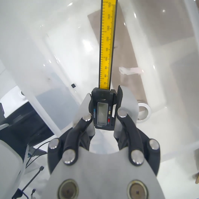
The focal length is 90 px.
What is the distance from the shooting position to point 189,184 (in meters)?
0.294

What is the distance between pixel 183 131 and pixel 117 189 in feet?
0.888

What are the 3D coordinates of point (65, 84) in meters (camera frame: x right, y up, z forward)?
(-0.071, 0.032, 0.194)

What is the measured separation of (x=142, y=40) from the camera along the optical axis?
15.3 centimetres

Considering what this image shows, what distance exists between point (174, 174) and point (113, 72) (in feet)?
1.293

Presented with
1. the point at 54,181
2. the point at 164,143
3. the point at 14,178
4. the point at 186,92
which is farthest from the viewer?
the point at 14,178

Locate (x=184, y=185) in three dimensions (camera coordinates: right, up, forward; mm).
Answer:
(329, -338, 298)

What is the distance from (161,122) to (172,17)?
0.705 feet

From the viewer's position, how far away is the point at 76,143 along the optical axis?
0.068 metres

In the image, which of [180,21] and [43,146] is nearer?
[180,21]

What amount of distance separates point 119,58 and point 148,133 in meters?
0.195

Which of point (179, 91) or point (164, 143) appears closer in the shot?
point (179, 91)

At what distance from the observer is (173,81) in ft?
0.570

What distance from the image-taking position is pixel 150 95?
0.188 m

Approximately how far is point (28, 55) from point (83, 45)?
4.35 inches

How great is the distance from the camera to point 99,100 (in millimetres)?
119

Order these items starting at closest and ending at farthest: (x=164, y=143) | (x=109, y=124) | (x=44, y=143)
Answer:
1. (x=109, y=124)
2. (x=164, y=143)
3. (x=44, y=143)

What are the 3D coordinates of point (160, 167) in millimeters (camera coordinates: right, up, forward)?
(190, -215, 265)

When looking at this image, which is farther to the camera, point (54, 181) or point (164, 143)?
point (164, 143)

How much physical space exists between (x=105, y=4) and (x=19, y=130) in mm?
821

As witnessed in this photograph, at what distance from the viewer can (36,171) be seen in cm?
132.7

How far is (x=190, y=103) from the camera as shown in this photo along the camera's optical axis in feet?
0.583

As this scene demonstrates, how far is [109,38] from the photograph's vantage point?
0.096 meters
